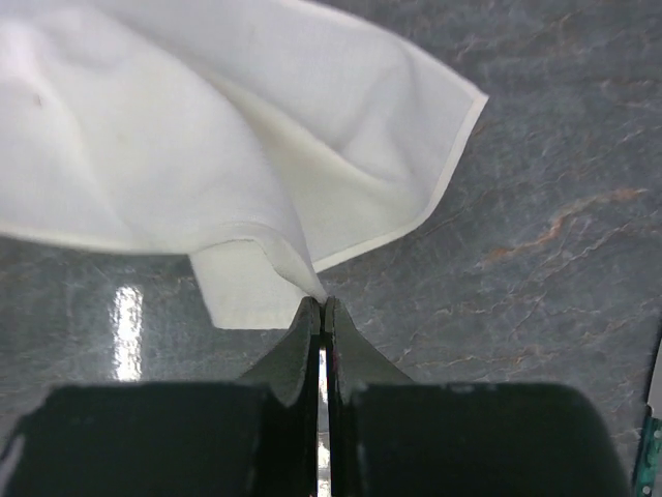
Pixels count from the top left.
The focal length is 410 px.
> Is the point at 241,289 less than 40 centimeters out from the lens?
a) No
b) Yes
b) Yes
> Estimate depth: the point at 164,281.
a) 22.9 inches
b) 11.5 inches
b) 11.5 inches
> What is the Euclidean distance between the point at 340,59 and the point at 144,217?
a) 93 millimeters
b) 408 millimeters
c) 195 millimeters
c) 195 millimeters
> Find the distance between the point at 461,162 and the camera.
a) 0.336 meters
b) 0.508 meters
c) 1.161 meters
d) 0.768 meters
a) 0.336 meters
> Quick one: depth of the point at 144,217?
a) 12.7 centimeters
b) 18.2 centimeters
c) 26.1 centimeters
c) 26.1 centimeters
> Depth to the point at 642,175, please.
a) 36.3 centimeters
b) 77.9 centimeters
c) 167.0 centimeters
a) 36.3 centimeters
